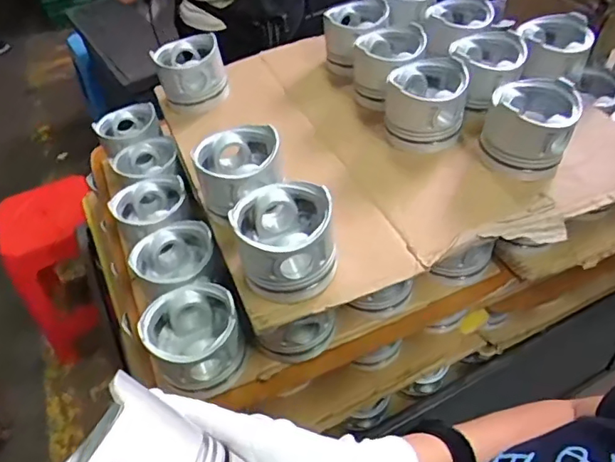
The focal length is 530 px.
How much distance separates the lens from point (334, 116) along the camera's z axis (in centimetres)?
76.6

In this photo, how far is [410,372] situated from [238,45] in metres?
0.890

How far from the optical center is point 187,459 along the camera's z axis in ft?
0.930

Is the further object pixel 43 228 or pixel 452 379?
pixel 43 228

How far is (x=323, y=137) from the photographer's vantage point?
746 mm

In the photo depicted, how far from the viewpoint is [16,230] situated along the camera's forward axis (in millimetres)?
1463

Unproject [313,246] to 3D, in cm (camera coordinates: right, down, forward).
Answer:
(0.6, 1.5, 52.1)

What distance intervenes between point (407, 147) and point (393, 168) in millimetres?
34

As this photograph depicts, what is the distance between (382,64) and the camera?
0.727 meters

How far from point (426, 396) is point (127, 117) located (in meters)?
0.692

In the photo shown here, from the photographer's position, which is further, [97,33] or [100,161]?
[97,33]

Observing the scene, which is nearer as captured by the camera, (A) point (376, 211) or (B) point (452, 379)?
(A) point (376, 211)

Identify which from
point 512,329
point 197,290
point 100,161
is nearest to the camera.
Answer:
point 197,290

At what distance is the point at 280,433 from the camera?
34.1 centimetres

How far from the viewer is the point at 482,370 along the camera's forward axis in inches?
34.35

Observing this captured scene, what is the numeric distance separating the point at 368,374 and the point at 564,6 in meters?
0.666

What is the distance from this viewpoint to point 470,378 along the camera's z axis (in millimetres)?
871

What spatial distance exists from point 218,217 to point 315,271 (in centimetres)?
15.8

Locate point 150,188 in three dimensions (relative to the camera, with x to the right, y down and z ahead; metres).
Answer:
(-0.227, -0.061, 0.769)

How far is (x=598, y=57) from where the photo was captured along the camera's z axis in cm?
92.3

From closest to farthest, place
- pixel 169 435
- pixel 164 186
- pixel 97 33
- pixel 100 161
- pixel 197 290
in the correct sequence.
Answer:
pixel 169 435
pixel 197 290
pixel 164 186
pixel 100 161
pixel 97 33

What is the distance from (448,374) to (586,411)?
48.3cm

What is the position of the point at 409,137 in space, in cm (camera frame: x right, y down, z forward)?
(13.5, -12.3, 70.1)
